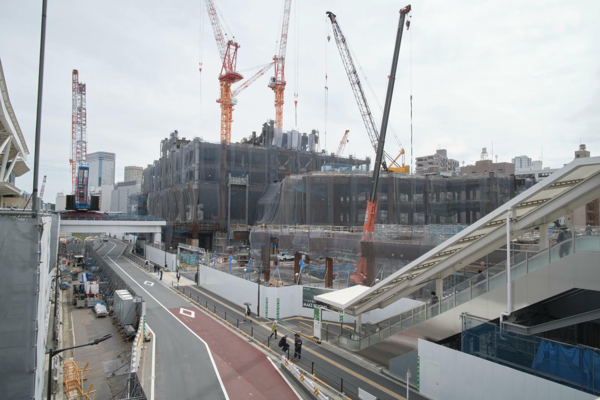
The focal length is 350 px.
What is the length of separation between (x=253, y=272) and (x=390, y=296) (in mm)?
15966

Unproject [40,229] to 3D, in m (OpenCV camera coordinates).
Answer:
(-4.91, 0.55, 6.69)

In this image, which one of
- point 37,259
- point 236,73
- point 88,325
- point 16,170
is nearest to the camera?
point 37,259

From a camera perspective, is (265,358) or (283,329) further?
(283,329)

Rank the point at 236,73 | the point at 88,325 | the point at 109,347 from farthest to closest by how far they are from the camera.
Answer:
the point at 236,73 → the point at 88,325 → the point at 109,347

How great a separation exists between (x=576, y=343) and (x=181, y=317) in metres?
19.3

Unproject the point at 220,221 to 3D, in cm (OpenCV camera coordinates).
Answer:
(-1254, 345, 5556)

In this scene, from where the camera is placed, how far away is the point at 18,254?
6.23 meters

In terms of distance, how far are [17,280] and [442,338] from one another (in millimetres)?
12587

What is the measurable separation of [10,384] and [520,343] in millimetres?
11469

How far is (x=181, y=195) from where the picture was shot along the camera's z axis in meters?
57.7

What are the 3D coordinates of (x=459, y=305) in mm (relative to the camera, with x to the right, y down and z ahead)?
(5487, 3607, 12125)

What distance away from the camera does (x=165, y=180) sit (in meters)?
67.2

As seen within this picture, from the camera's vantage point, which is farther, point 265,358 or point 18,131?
point 18,131

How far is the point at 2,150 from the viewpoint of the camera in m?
15.1

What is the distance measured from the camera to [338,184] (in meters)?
39.5

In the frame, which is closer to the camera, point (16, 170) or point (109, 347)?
point (109, 347)

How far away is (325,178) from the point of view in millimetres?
39438

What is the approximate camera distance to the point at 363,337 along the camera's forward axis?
15477 millimetres

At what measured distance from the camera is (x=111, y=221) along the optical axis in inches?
1820

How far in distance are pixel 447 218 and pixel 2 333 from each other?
45074mm

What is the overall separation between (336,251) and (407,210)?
17.3 m

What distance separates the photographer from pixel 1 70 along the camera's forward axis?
11.6 meters
